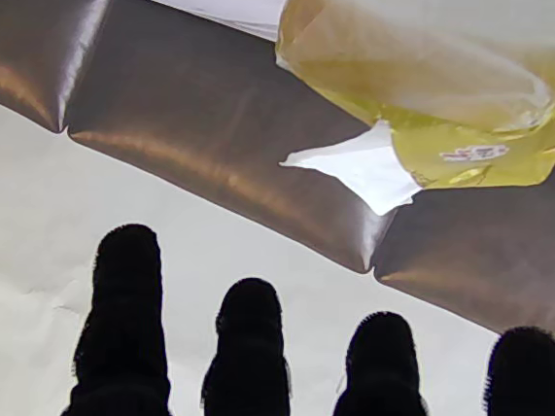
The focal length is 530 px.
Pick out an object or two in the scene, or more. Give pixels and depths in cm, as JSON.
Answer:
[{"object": "pack", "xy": [464, 32], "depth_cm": 15.2}]

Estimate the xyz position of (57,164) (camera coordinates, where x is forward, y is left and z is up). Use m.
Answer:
(0.613, 0.263, 0.052)

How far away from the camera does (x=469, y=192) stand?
550mm

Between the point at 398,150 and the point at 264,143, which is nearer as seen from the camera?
the point at 398,150

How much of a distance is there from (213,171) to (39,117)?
0.750ft

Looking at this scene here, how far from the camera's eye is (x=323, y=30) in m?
0.171

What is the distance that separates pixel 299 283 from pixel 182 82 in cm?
25.8

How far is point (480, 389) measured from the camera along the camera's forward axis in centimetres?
55.1

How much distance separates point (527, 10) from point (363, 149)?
0.059 m

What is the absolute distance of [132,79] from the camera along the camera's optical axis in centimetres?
60.1

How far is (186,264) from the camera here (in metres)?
0.590

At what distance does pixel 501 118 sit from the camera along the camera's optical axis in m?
0.148

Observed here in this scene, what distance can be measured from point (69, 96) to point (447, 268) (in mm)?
463

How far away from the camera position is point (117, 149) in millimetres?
600

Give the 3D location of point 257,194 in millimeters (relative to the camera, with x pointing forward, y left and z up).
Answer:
(578, 24, 14)

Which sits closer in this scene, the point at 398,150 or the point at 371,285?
the point at 398,150

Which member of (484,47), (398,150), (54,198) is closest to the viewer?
(484,47)

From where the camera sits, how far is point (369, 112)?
16.4 centimetres
